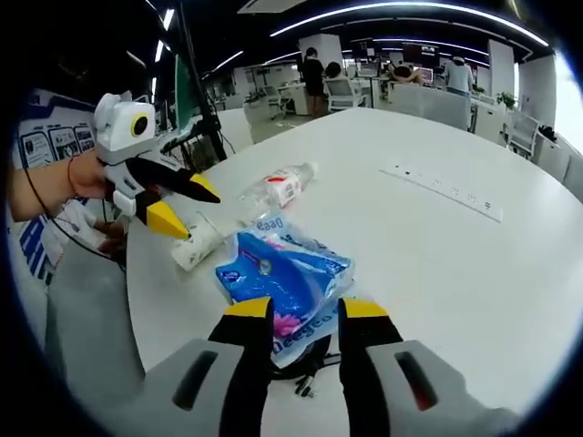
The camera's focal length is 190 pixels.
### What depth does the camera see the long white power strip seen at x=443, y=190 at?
Approximately 302 mm

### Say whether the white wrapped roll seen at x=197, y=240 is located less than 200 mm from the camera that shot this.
No

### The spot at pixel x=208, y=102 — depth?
Approximately 541 mm

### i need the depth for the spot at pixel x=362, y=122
Approximately 683 mm

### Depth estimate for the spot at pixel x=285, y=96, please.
Approximately 3920 mm

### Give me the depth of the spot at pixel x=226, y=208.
Approximately 378 mm

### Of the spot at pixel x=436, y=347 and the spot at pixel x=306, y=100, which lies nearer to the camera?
The spot at pixel x=436, y=347

